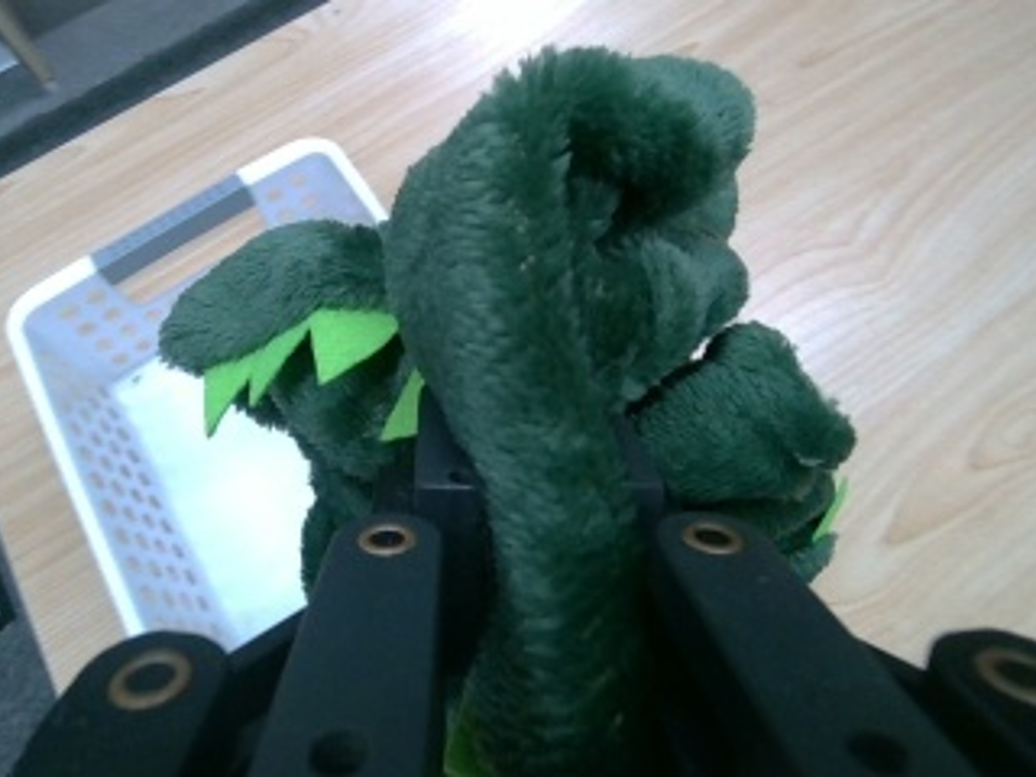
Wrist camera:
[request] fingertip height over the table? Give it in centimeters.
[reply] 22.3 centimetres.
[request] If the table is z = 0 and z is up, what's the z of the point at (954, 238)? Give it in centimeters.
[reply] 0.0 centimetres.
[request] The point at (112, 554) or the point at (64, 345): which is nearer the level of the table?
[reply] The point at (64, 345).
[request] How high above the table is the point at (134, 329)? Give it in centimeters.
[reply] 3.0 centimetres.
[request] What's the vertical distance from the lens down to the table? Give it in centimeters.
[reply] 33.1 centimetres.
